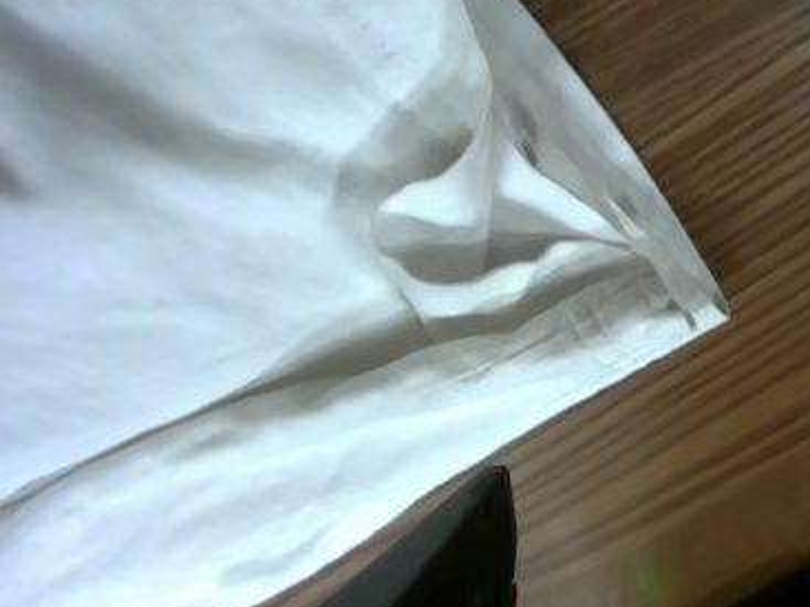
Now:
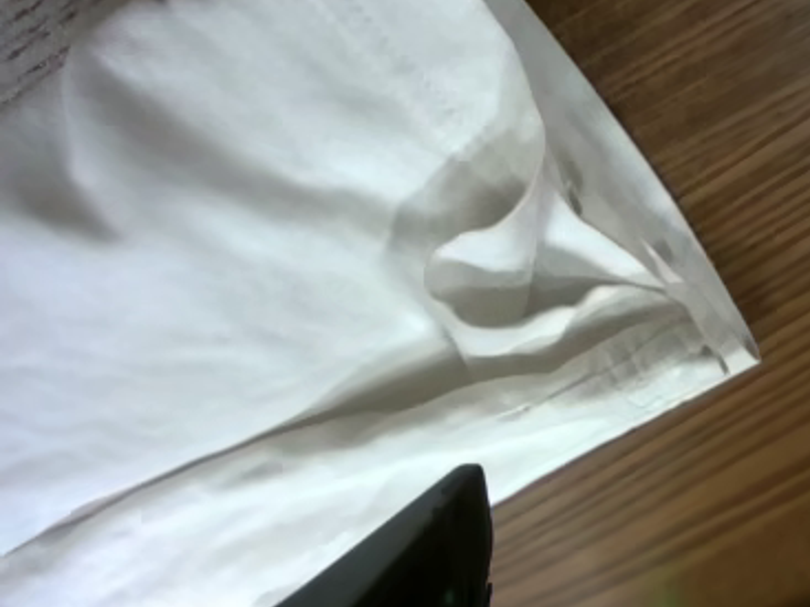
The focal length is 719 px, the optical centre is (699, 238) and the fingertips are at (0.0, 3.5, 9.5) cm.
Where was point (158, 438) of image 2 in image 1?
[103, 409]
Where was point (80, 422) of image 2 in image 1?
[16, 394]
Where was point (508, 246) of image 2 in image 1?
[460, 198]
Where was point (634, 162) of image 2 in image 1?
[592, 112]
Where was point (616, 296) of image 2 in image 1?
[578, 252]
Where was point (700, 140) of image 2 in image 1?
[661, 88]
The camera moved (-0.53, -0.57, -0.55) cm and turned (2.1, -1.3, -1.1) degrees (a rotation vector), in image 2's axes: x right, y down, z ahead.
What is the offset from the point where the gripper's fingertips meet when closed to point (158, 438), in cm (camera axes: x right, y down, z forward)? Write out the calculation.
Match in image 1: (103, 409)
Lens distortion: small
Corrected for the turn = (103, 409) rotated by (-2.1, 1.3, 1.1) degrees = (121, 422)
Disparity in x = 121 − 158 = -37 px
Pixels from centre = 121 − 699 = -578 px
Depth = (focal length × move right − pixels from centre × move ahead) / disparity = (719 × (-0.53) − (-578) × (-0.55)) / (-37) = (-381.07 − 317.9) / (-37) = -698.97 / (-37) = 18.9 cm
Right of the camera ≈ -14.4 cm
Down from the camera ≈ 5.3 cm
Offset = (right, down, depth) − fingertips = (-14.4, 5.3, 18.9) − (0.0, 3.5, 9.5) = (-14.4, 1.8, 9.4) cm
Would closing now pinch that exact spot? no
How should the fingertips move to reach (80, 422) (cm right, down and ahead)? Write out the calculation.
Match in image 1: (16, 394)
Lens distortion: small
Corrected for the turn = (16, 394) rotated by (-2.1, 1.3, 1.1) degrees = (38, 405)
Disparity in x = 38 − 80 = -42 px
Pixels from centre = 38 − 699 = -661 px
Depth = (focal length × move right − pixels from centre × move ahead) / disparity = (719 × (-0.53) − (-661) × (-0.55)) / (-42) = (-381.07 − 363.55) / (-42) = -744.62 / (-42) = 17.7 cm
Right of the camera ≈ -15.5 cm
Down from the camera ≈ 4.6 cm
Offset = (right, down, depth) − fingertips = (-15.5, 4.6, 17.7) − (0.0, 3.5, 9.5) = (-15.5, 1.1, 8.2) cm
Would closing now pinch that exact spot? no
